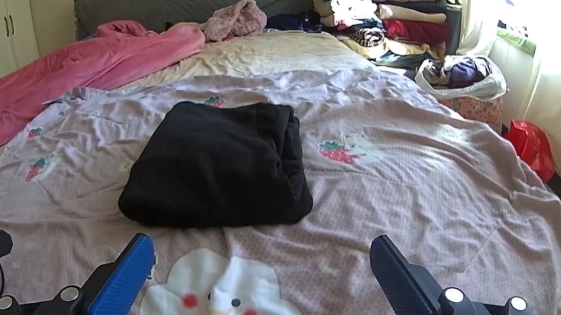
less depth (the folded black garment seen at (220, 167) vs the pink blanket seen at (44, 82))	the folded black garment
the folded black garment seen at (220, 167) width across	196 millimetres
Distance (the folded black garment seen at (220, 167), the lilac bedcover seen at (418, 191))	235 millimetres
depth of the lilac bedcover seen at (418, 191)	287 millimetres
